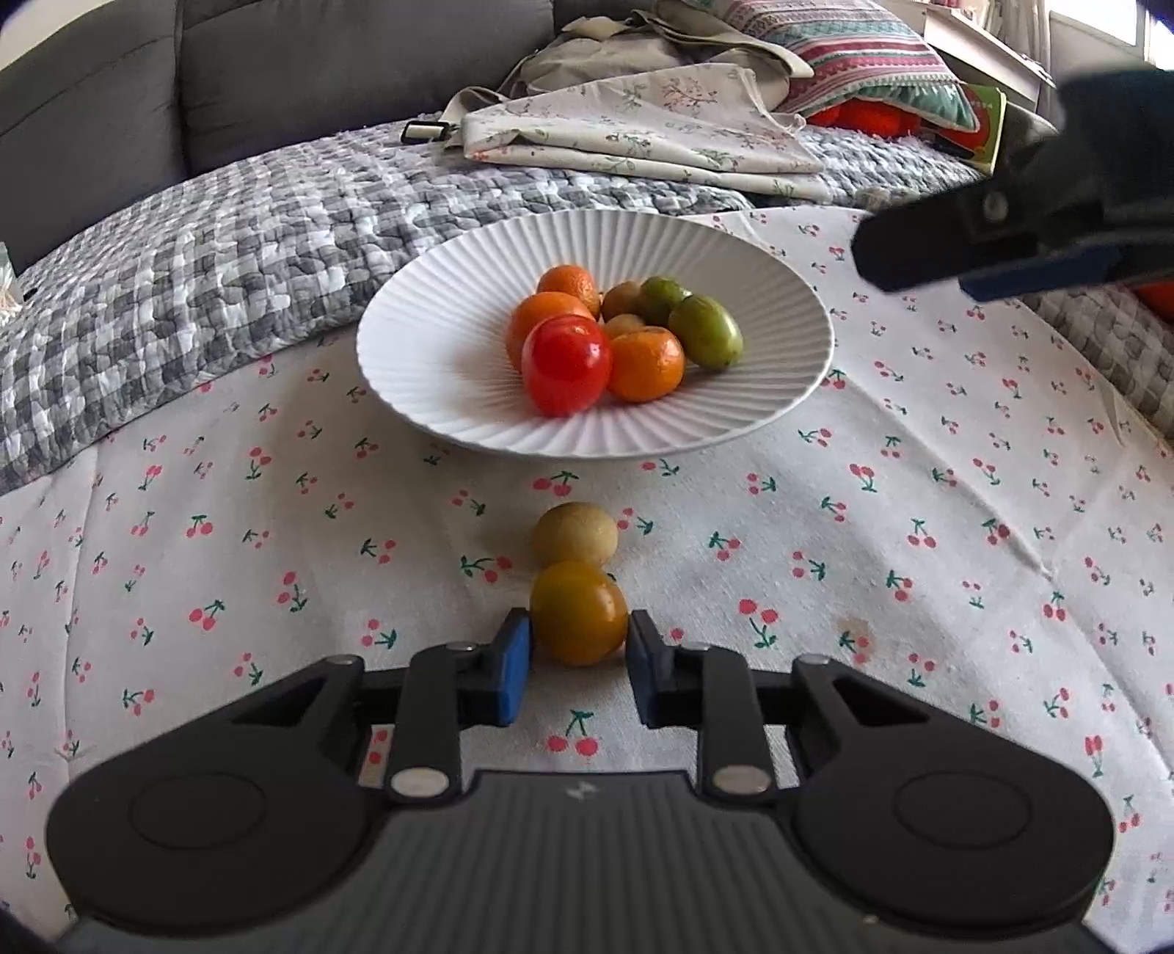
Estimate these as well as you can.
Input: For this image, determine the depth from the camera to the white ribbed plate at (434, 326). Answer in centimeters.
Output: 25.1 centimeters
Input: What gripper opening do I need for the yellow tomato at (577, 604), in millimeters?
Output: 26 millimeters
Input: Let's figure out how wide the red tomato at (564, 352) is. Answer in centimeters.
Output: 3.4 centimeters
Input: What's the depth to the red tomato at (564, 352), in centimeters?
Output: 19.4 centimeters
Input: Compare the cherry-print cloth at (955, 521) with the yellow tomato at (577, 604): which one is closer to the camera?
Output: the yellow tomato
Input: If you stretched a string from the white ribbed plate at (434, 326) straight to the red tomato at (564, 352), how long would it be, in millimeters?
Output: 93 millimeters
